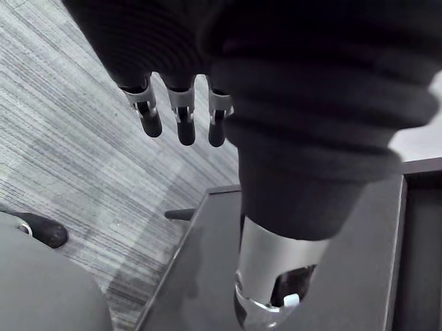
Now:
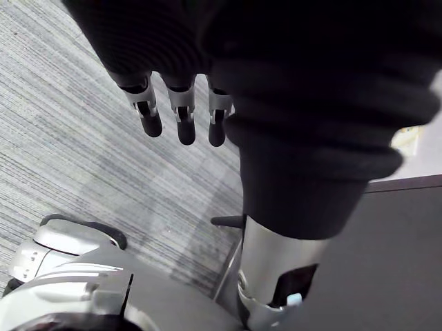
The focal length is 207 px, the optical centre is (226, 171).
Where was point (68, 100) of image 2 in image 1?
[2, 75]
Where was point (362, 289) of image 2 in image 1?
hidden
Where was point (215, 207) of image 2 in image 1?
[169, 200]
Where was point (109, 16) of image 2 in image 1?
on the gripper
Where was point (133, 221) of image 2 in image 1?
[76, 212]
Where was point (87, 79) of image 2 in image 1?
[26, 54]
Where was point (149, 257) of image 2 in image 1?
[94, 252]
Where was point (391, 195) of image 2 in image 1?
hidden
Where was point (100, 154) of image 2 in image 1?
[38, 138]
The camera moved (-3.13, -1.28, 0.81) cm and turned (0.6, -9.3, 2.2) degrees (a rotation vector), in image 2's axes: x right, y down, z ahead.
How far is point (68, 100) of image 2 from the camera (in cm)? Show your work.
In image 1: (2, 75)
Lens distortion: small
Corrected for the turn = (2, 75) rotated by (-0.6, 9.3, -2.2) degrees = (62, 98)
Shift in x = 62 - 68 = -6 px, too small to triangulate
Estimated depth ≈ 54.0 cm
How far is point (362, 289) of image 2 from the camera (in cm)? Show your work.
In image 1: hidden, so can't triangulate
Estimated depth ≈ 21.6 cm
